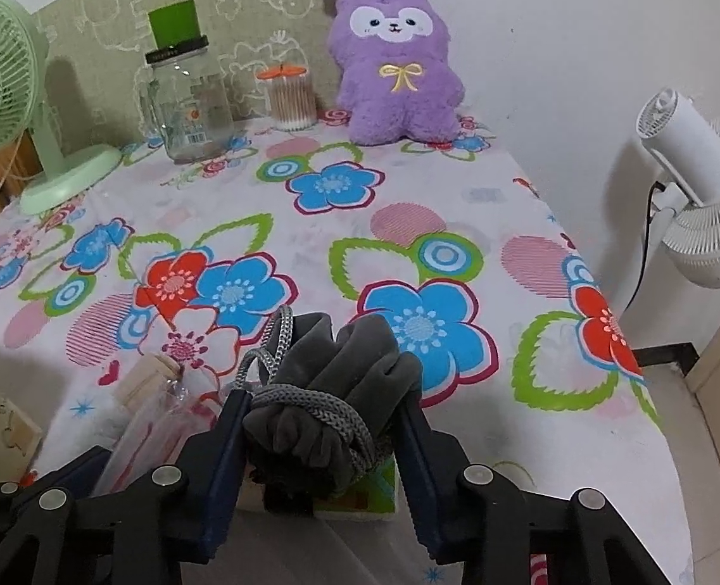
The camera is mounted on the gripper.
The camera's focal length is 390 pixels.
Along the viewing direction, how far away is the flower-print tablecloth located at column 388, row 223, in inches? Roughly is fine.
Roughly 11 inches.
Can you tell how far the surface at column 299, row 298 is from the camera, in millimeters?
I'd say 224 millimeters.
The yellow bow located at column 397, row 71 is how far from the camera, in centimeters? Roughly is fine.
Around 35 centimeters.
